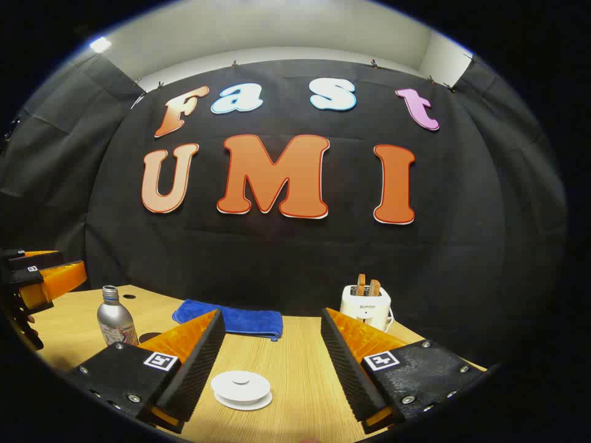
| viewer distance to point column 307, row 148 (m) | 0.608 |
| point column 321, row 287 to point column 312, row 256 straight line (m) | 0.119 |
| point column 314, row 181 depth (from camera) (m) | 0.601 |
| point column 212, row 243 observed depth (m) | 0.610 |
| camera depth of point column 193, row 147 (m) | 0.634 |
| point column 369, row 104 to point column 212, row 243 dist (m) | 0.837 |
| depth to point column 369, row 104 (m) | 0.604 |
